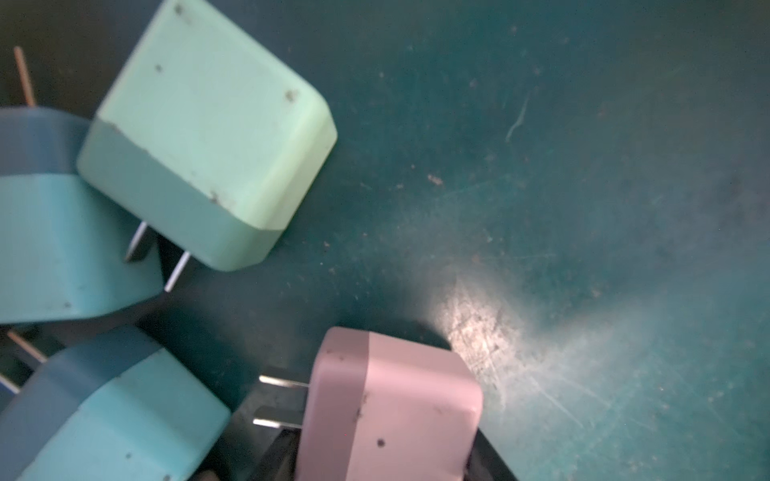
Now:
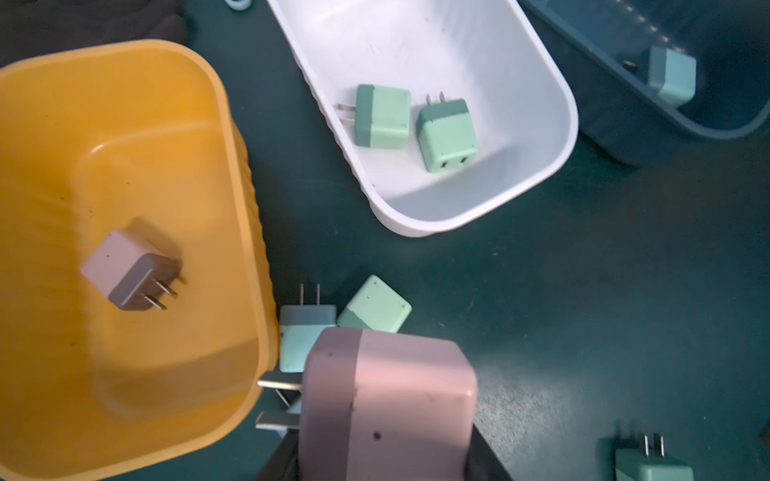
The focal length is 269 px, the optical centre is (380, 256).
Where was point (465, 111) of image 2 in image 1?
out of view
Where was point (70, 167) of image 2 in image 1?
out of view
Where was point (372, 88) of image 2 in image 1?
out of view
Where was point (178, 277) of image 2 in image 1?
out of view
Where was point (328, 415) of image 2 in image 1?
moved
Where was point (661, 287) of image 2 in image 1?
out of view
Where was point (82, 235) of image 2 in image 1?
out of view
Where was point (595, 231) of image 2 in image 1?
out of view
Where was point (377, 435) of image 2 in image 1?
moved
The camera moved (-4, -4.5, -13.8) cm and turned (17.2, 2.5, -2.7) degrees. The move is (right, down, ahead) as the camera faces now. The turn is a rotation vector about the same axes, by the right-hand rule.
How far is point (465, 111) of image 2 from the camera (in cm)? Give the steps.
Match in image 1: out of view, so can't triangulate
Depth by eye ~ 21.9 cm
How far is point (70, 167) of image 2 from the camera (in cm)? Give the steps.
Match in image 1: out of view, so can't triangulate
Depth by eye ~ 21.5 cm
